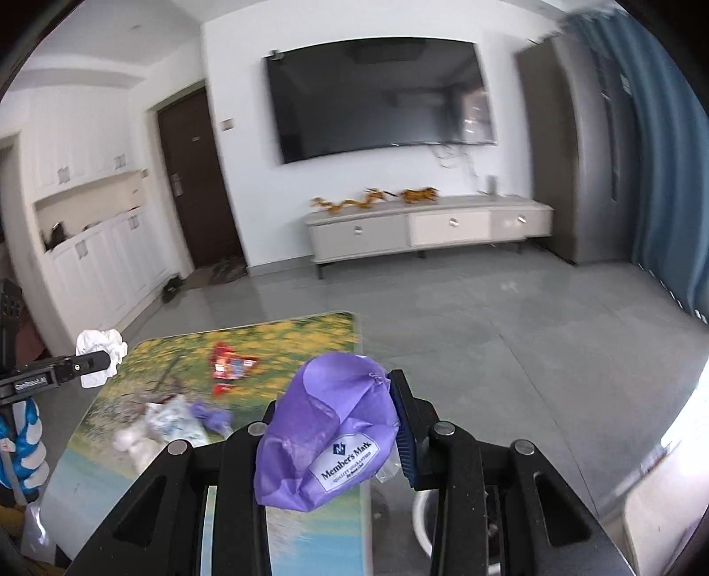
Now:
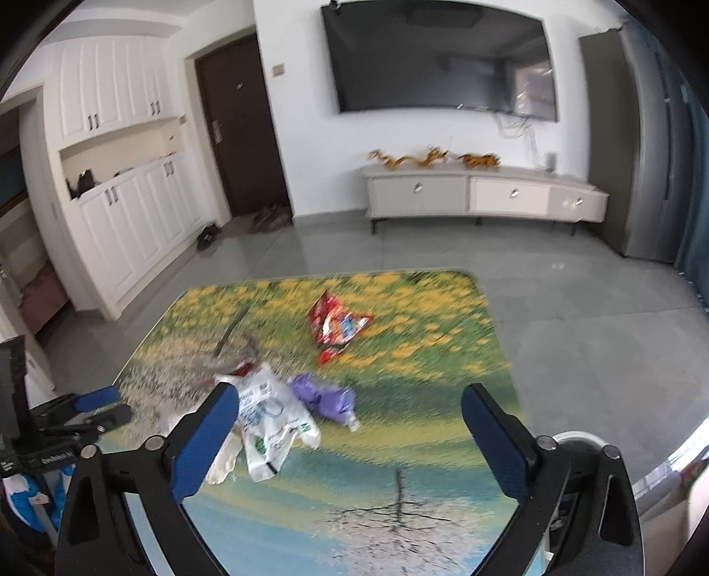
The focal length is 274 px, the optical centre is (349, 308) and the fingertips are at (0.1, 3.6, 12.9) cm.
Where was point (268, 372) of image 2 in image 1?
[181, 400]
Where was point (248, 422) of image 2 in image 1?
[164, 432]
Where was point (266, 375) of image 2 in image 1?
[179, 402]
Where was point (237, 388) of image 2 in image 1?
[158, 411]
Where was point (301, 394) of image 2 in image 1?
[197, 414]
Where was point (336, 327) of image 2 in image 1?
[229, 367]
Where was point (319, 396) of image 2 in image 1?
[206, 416]
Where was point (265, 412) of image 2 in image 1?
[176, 427]
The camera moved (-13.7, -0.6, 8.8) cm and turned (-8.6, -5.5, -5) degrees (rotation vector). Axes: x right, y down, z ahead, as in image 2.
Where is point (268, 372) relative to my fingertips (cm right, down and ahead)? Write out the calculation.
In image 1: (181, 400)
Lens distortion: too large to triangulate
Estimated depth ≈ 28.1 cm
Right of the camera ≈ -8.8 cm
Down from the camera ≈ 6.8 cm
Offset = (right, down, depth) − fingertips = (-8.8, 6.8, 28.1) − (0.1, 3.6, 12.9) = (-8.9, 3.2, 15.2) cm
Between the fingers? no
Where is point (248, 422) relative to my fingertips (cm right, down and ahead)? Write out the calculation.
In image 1: (164, 432)
Lens distortion: too large to triangulate
Estimated depth ≈ 23.5 cm
Right of the camera ≈ -9.8 cm
Down from the camera ≈ 10.9 cm
Offset = (right, down, depth) − fingertips = (-9.8, 10.9, 23.5) − (0.1, 3.6, 12.9) = (-9.9, 7.3, 10.6) cm
Between the fingers? no
